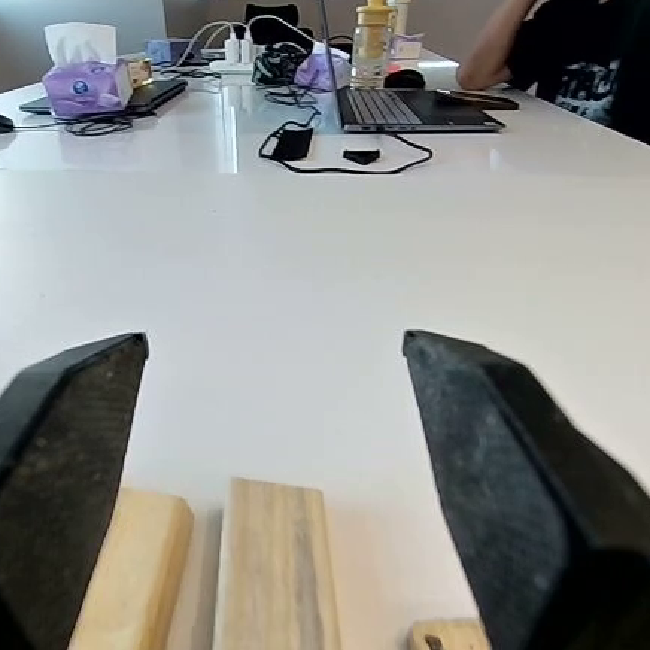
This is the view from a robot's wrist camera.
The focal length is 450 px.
**What is the depth value of the laptop at x=367, y=109 (meters)? A rough figure will do. Answer in a sentence.**
Looking through the camera, the laptop at x=367, y=109 is about 0.68 m away.

**Give the true size of the tissue box at x=93, y=87 along its longest axis. Use meters. A rough figure will do. Answer in a sentence.**
From one end to the other, the tissue box at x=93, y=87 is roughly 0.12 m.

**Depth of the board at x=275, y=589 from the viewer (meters)? A rough figure will do. Answer in a sentence.**
The board at x=275, y=589 has a depth from the camera of 0.12 m.

